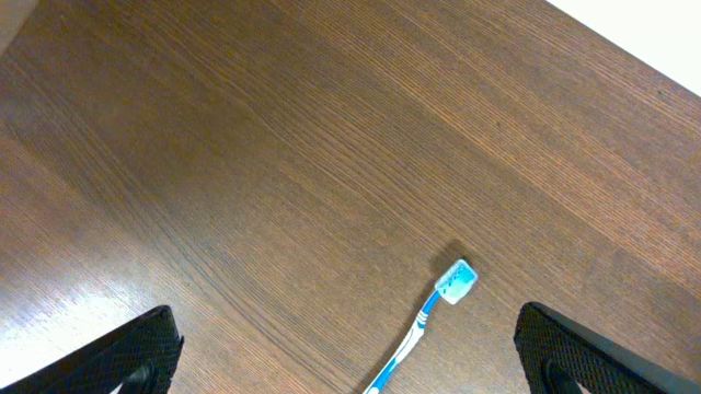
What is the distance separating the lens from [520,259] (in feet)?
1.065

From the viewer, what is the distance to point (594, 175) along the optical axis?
32.4 cm

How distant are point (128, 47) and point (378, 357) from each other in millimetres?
405

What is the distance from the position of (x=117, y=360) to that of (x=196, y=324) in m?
0.312

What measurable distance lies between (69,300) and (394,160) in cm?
36.3

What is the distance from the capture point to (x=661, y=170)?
319mm

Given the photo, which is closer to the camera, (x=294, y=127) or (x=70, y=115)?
(x=294, y=127)

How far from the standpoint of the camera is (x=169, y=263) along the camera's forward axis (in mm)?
355

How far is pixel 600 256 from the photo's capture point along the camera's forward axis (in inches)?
12.57

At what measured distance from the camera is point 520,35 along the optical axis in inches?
13.21

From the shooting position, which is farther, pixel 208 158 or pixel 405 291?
pixel 208 158

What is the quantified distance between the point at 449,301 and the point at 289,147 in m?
0.208

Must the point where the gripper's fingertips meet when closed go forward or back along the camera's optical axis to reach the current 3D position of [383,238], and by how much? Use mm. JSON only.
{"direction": "forward", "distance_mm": 242}

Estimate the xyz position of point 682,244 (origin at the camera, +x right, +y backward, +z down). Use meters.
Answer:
(0.294, -0.312, 0.042)

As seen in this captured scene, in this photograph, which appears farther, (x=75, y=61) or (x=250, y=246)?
(x=75, y=61)

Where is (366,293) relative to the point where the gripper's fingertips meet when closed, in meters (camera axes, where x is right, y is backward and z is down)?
(0.015, -0.241, 0.057)

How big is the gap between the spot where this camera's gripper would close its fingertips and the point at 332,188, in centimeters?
25.3

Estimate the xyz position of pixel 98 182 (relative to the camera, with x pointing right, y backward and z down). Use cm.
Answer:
(-26.4, -36.7, -1.6)

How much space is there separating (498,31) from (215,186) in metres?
0.315

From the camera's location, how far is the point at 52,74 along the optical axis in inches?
14.88

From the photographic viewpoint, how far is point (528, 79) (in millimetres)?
333

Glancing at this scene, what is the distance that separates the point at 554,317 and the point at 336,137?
28.6 cm

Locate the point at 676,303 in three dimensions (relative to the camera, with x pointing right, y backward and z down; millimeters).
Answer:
(286, -309, 93)

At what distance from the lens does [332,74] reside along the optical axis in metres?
0.350

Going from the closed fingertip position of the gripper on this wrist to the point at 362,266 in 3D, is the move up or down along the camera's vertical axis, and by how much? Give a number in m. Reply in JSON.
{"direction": "down", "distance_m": 0.032}
